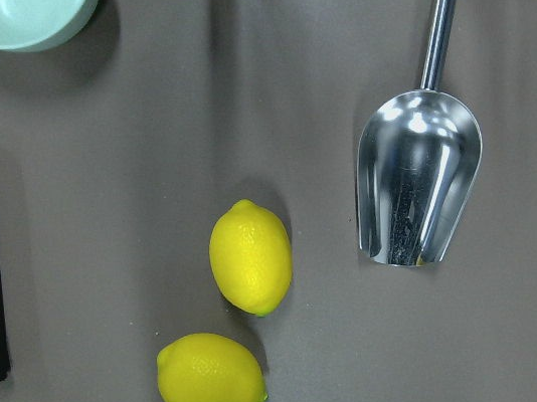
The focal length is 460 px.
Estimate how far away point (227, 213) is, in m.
0.367
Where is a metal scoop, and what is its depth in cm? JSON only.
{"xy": [420, 144], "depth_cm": 36.9}
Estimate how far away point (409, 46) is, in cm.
40.2
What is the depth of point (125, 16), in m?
0.401
